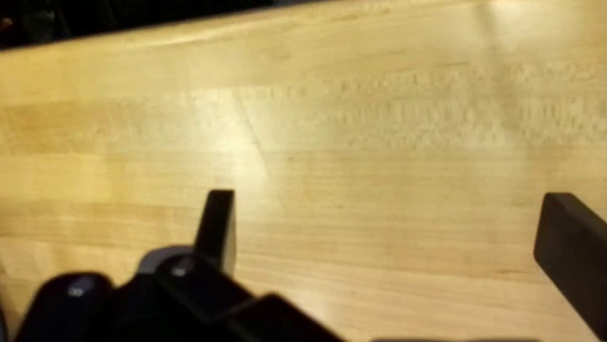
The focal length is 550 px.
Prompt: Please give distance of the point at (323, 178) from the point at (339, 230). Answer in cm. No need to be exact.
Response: 2

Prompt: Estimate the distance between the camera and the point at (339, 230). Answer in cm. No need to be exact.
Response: 22

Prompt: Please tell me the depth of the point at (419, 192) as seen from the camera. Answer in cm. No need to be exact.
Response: 20

